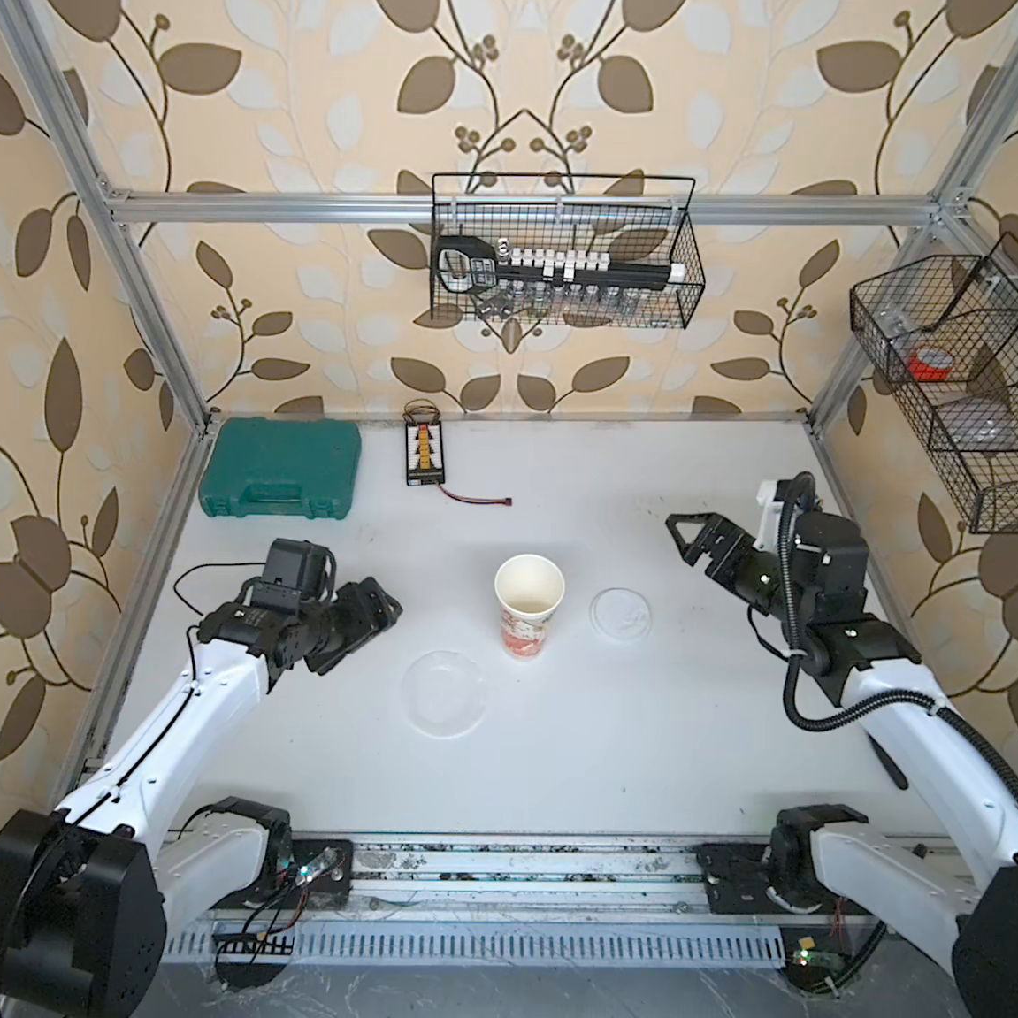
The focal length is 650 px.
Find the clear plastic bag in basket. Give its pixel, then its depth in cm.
(972, 422), 81.0 cm
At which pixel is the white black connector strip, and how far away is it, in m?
(532, 261), 0.830 m
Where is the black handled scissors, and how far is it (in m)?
(474, 248), 0.820 m
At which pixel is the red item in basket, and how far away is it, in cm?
(923, 371), 83.1 cm
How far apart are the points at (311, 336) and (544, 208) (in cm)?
46.1
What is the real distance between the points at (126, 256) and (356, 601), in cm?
67.3
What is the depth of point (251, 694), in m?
0.559
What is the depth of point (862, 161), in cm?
90.8
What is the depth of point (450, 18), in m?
0.779
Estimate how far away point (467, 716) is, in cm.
88.2
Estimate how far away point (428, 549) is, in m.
1.134
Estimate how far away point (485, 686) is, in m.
0.909
